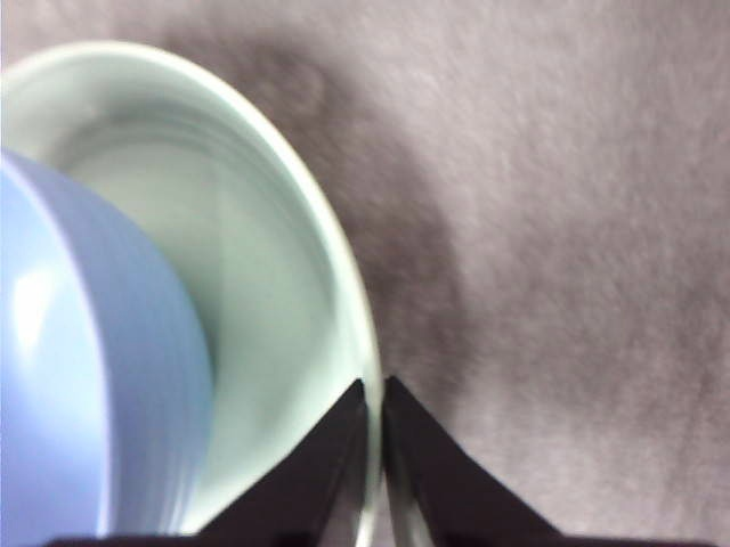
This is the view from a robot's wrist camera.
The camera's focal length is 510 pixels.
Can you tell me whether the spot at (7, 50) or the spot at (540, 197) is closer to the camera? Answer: spot at (540, 197)
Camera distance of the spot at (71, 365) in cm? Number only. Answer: 17.7
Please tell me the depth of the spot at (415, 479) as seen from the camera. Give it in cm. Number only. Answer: 8.0
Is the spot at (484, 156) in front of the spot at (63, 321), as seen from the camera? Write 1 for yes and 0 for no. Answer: 1
